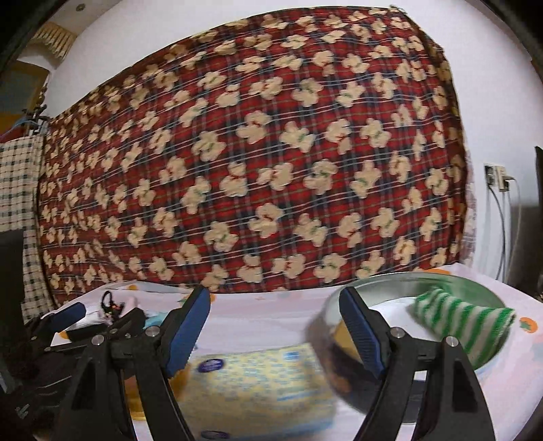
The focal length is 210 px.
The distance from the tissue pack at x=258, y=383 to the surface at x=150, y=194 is 48 cm.
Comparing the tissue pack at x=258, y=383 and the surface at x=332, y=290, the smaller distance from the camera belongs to the tissue pack at x=258, y=383.
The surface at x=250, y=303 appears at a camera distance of 43 cm.
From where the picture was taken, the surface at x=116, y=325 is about 11 cm away.
